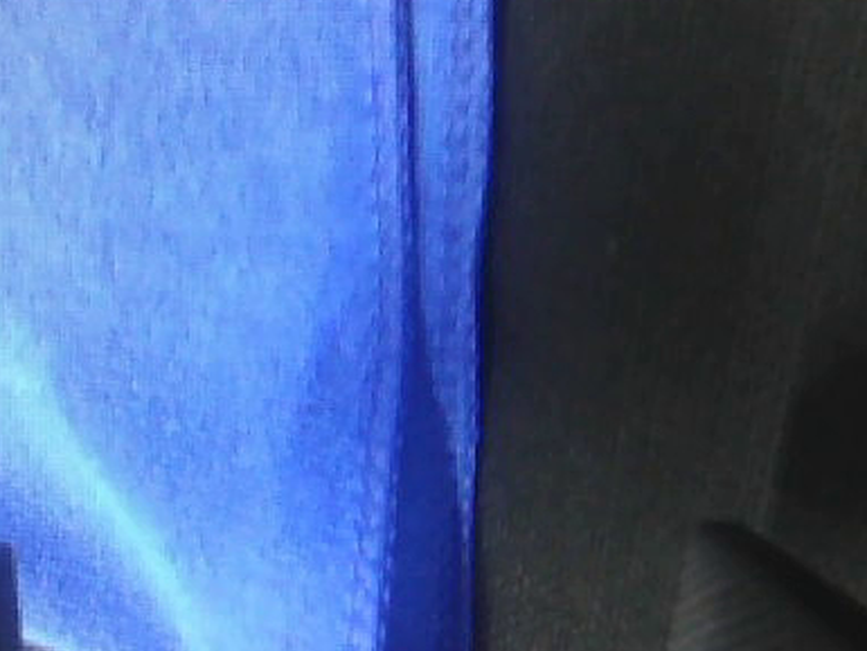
**Question:** How much should the end effector move right or left, up or down, and forward or back to get to the towel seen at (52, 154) (cm)? Format: JSON Use signs: + is left and up and forward.
**Answer:** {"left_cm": 4.1, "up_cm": 3.6, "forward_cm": 6.6}

